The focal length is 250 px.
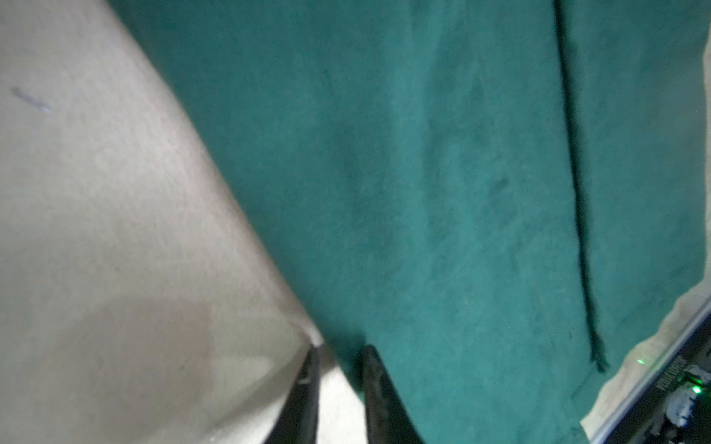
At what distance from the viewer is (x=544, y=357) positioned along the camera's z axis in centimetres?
14.9

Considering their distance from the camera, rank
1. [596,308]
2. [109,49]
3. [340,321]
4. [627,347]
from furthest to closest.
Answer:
[627,347]
[596,308]
[340,321]
[109,49]

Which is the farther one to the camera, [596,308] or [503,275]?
[596,308]

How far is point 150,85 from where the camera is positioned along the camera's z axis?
6.5 cm

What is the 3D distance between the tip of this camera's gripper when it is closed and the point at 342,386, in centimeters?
1.8

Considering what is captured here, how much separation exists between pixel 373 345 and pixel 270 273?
50 mm

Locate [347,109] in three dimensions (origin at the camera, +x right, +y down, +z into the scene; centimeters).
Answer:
(0.1, -3.3, 8.4)

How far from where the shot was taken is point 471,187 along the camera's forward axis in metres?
0.111

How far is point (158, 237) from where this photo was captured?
71 millimetres

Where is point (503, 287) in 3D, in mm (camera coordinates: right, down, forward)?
(83, 35, 128)

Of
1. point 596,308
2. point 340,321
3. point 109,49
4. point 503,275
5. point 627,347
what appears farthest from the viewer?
point 627,347

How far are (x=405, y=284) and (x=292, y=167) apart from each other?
0.208 feet

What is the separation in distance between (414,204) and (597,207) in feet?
0.435

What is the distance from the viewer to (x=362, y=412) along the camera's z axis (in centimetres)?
10.9

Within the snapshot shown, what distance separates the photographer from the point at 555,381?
158 mm

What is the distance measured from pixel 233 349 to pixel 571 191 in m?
0.187

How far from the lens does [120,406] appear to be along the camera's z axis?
0.245 ft

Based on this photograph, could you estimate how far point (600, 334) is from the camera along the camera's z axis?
0.556ft

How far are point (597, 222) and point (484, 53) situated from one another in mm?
125

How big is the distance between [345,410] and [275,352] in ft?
0.142

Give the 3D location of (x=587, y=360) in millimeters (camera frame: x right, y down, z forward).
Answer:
(172, 96, 174)

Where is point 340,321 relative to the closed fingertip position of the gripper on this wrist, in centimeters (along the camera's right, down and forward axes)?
(0.0, -1.2, 0.2)

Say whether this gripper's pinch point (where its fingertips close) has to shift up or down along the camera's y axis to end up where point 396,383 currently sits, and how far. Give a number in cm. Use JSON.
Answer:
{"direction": "down", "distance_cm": 1.9}

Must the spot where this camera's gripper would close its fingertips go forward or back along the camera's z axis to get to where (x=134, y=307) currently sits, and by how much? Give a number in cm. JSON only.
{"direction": "back", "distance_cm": 2.2}

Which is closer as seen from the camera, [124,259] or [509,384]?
[124,259]

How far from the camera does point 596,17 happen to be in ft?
0.402

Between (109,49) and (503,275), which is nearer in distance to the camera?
(109,49)
